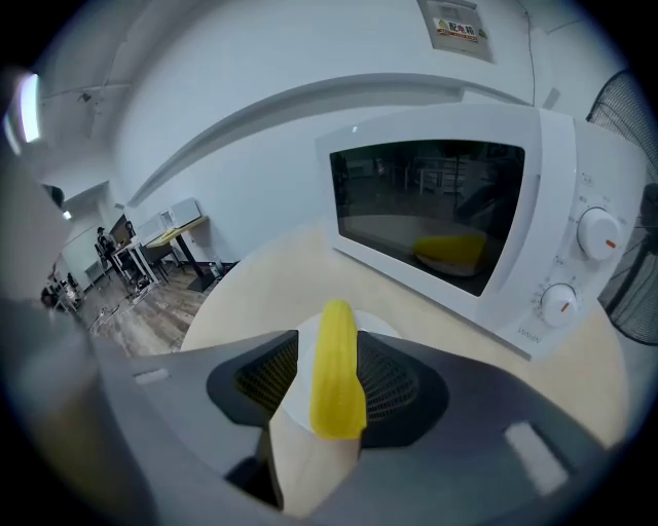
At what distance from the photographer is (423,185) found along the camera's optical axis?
6.15 inches

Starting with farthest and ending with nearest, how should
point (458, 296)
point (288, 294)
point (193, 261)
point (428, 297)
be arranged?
point (193, 261) > point (288, 294) > point (428, 297) > point (458, 296)

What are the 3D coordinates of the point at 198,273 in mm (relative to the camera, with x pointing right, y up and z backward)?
(-1664, -197, -1631)

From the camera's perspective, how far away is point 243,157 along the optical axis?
42.19 inches

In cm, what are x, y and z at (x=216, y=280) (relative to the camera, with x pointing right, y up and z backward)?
(-138.7, -27.8, -164.9)

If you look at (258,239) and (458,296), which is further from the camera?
(258,239)

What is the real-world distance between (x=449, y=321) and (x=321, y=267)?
0.843 feet

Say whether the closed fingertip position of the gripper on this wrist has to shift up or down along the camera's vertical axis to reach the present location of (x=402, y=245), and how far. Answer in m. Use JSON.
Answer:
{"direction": "up", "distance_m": 0.073}

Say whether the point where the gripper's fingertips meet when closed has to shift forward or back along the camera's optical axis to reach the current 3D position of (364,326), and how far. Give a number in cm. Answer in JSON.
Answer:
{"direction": "forward", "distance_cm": 8.8}

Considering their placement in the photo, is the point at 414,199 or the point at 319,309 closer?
the point at 414,199

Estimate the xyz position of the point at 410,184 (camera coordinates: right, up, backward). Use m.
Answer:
(0.100, 0.091, -0.168)

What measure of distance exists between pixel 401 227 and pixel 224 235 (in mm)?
1941

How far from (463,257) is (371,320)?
0.463ft

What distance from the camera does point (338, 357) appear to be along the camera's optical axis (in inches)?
5.31

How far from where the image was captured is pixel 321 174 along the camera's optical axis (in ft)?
0.97

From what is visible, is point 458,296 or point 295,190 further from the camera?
point 295,190

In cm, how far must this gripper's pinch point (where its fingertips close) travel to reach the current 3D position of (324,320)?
8.2

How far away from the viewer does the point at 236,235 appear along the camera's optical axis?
156.5 centimetres

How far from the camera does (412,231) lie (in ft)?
0.65

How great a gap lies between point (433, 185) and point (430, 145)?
0.04m

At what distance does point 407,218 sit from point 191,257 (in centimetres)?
223.0

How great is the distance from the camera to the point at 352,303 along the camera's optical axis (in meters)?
0.24

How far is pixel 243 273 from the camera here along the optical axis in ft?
1.17

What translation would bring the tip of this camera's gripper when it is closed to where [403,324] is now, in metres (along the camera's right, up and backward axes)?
(0.111, -0.040, -0.090)

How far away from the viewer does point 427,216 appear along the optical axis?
0.559ft

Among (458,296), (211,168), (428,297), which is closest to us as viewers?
(458,296)

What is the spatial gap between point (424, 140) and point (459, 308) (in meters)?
0.21
